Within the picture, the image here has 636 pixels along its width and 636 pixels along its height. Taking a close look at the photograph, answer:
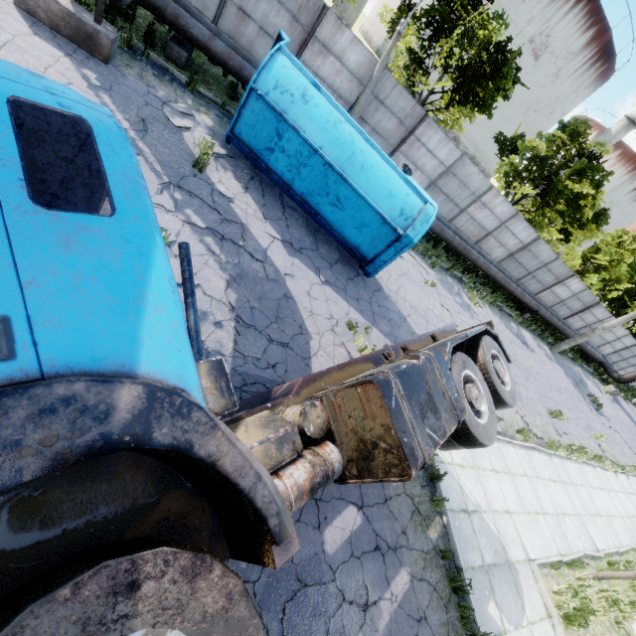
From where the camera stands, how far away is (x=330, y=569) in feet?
15.2

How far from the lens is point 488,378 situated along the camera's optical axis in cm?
504

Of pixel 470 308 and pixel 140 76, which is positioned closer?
pixel 140 76

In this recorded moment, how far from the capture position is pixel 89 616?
1.13 meters

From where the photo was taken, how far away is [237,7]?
11016mm

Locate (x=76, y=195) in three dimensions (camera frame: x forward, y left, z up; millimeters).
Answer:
(2512, 1911, 969)

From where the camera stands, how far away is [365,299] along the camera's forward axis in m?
9.51

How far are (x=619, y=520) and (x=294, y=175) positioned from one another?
18.4 m

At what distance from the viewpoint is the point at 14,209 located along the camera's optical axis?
1354 millimetres

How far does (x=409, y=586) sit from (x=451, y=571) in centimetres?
109

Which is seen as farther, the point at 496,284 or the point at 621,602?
the point at 496,284

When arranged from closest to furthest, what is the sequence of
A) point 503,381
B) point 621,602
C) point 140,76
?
point 503,381 → point 140,76 → point 621,602

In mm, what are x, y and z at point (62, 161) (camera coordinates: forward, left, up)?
(2287, 1840, 1126)

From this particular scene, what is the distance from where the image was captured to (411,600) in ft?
17.0

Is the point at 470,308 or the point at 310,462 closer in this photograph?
the point at 310,462

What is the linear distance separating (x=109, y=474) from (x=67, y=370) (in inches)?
26.9

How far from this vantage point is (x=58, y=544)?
4.62 feet

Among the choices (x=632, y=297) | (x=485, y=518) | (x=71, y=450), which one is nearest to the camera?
(x=71, y=450)

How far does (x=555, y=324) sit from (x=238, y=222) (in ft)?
80.3

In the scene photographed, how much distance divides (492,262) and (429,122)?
8.96m

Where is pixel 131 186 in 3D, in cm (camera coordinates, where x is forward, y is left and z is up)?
(180, 105, 74)

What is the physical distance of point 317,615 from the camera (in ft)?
13.8

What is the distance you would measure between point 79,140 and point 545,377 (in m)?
21.4
